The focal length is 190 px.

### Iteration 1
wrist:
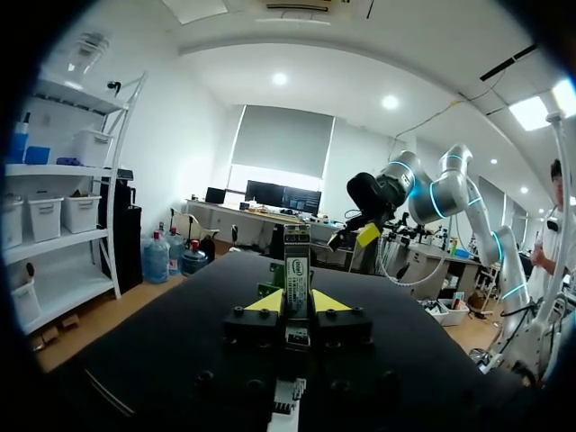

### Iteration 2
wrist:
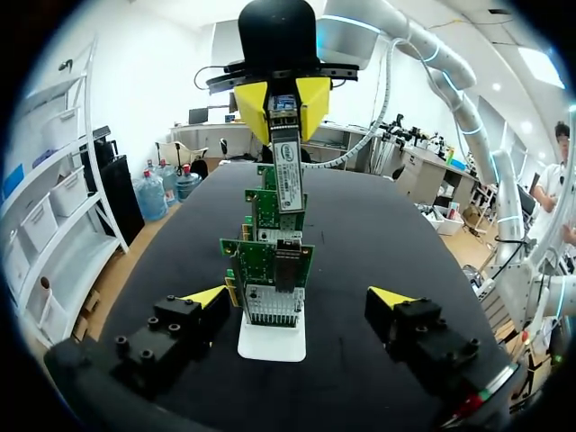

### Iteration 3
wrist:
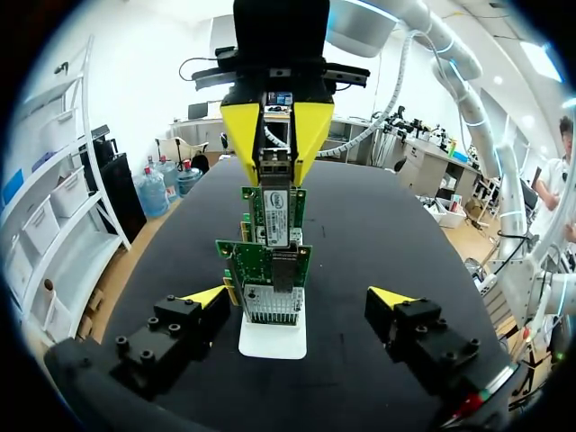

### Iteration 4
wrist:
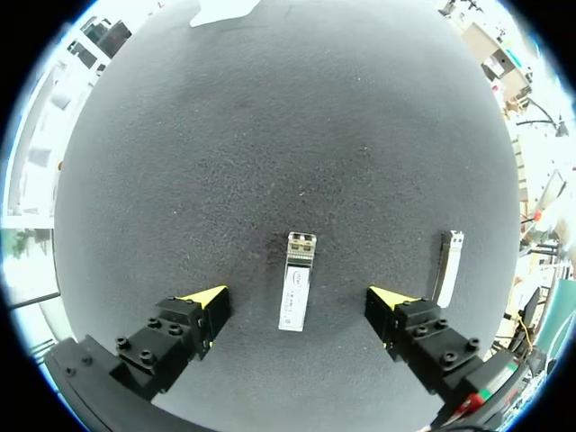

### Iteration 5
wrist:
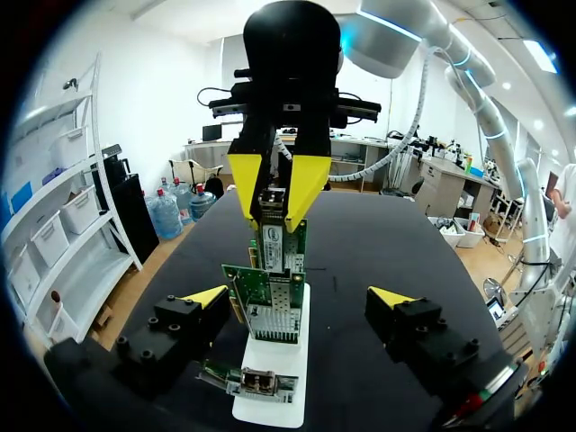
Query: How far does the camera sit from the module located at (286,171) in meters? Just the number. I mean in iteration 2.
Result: 0.1
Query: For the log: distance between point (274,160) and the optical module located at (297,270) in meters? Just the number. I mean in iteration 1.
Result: 3.2

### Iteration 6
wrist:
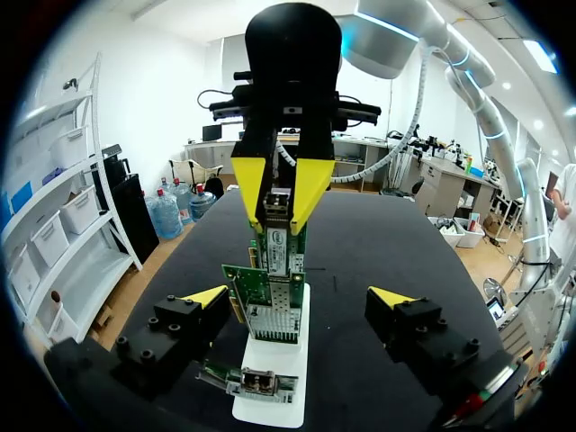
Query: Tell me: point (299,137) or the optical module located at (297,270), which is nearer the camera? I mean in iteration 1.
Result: optical module located at (297,270)
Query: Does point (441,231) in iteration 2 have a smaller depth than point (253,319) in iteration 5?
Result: no
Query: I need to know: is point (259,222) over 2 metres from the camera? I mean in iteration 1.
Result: yes
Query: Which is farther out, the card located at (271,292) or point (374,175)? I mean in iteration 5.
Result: point (374,175)
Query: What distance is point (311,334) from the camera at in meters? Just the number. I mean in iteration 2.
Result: 0.2
